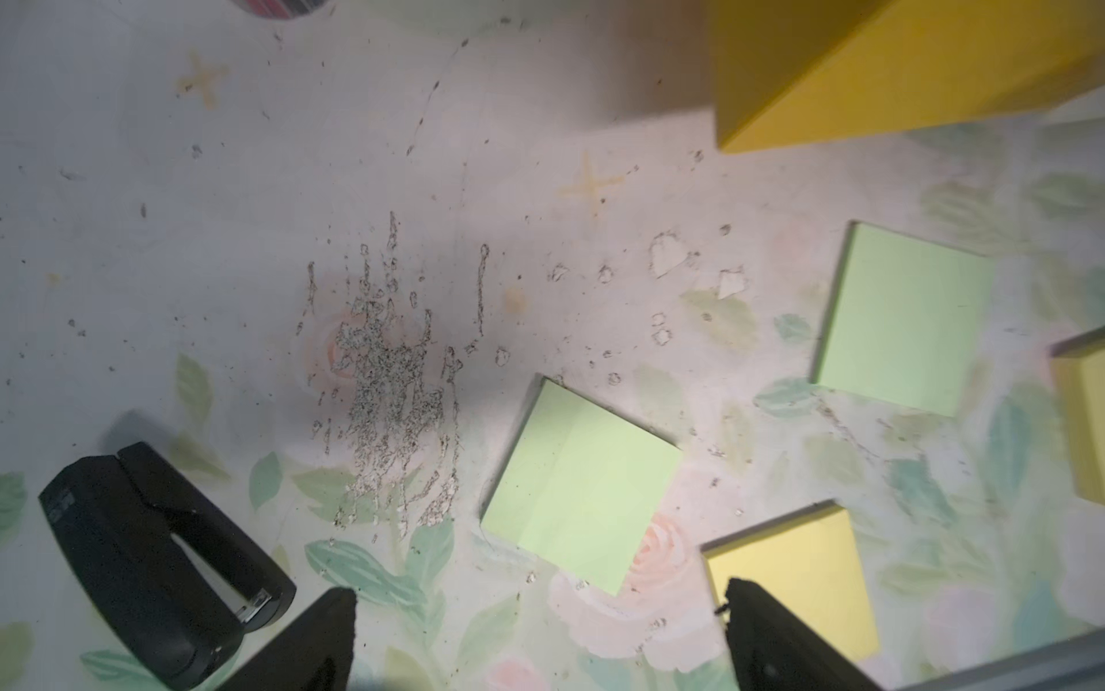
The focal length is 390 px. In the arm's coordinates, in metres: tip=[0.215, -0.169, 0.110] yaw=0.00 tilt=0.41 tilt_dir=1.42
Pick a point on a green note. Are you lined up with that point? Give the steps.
Green note: at (582, 485)
Spot straight below the gripper: (528, 462)
Error right in the picture ≈ 0.028 m
Error up in the picture ≈ -0.011 m
Picture right, in the arm's axes = (cos(yaw), sin(yaw)) = (cos(0.00), sin(0.00)) = (1.000, 0.000)
Picture up, in the arm's axes = (-sin(yaw), cos(yaw)) = (0.000, 1.000)
Move = error right × picture right + error up × picture up = 0.028 × (1.000, 0.000) + (-0.011) × (0.000, 1.000) = (0.028, -0.011) m
Goal = tip + move = (0.215, -0.169) + (0.028, -0.011) = (0.243, -0.180) m
Length of the move = √(0.028² + (-0.011)²) = 0.030 m
Lined up (within 0.02 m)? 0.030 ≥ 0.02, so no
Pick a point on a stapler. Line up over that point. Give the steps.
Stapler: at (162, 562)
Spot straight below the gripper: (528, 462)
Error right in the picture ≈ -0.158 m
Error up in the picture ≈ -0.030 m
Picture right, in the arm's axes = (cos(yaw), sin(yaw)) = (cos(0.00), sin(0.00)) = (1.000, 0.000)
Picture up, in the arm's axes = (-sin(yaw), cos(yaw)) = (0.000, 1.000)
Move = error right × picture right + error up × picture up = -0.158 × (1.000, 0.000) + (-0.030) × (0.000, 1.000) = (-0.158, -0.030) m
Goal = tip + move = (0.215, -0.169) + (-0.158, -0.030) = (0.057, -0.199) m
Length of the move = √((-0.158)² + (-0.030)²) = 0.161 m
Lined up to begin with (within 0.02 m)? 0.161 ≥ 0.02, so no
